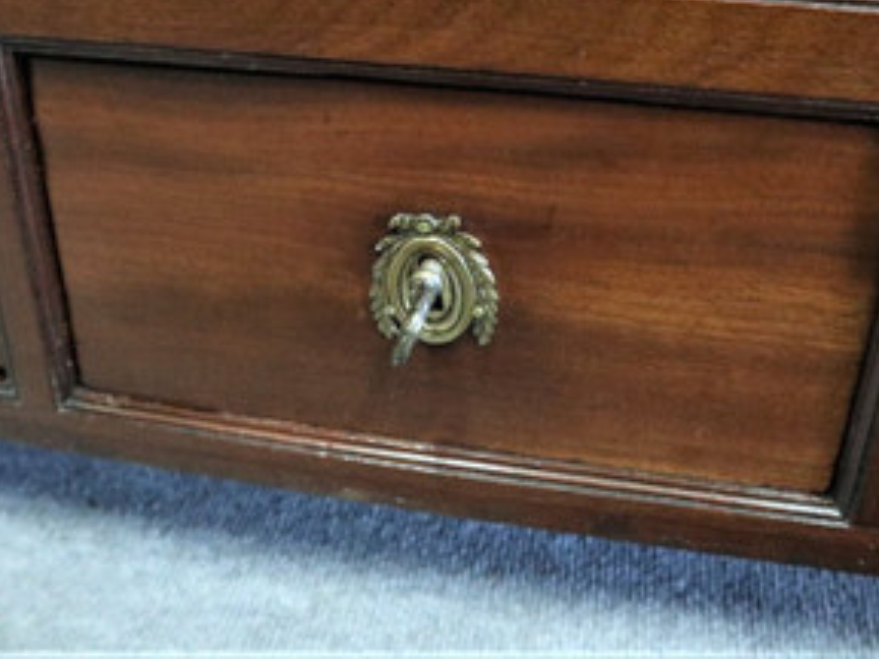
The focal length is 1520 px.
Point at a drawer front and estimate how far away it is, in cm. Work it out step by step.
Position in the image: (563, 215)
Edges: (56, 215), (874, 312)
Span in pixels = sqrt((874 - 56)^2 + (312 - 215)^2) = 824 px
Real span ≈ 31.1 cm
Depth = focal length * real span / span in pixels = 1520 * 31.1 / 824 = 57.4 cm
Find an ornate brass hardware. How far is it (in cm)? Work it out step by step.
Position in the image: (431, 285)
Edges: (419, 215), (441, 343)
Span in pixels = sqrt((441 - 419)^2 + (343 - 215)^2) = 130 px
Real span ≈ 4.9 cm
Depth = focal length * real span / span in pixels = 1520 * 4.9 / 130 = 57.3 cm
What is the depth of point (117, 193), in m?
0.598
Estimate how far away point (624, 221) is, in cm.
55.1
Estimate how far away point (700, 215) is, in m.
0.543
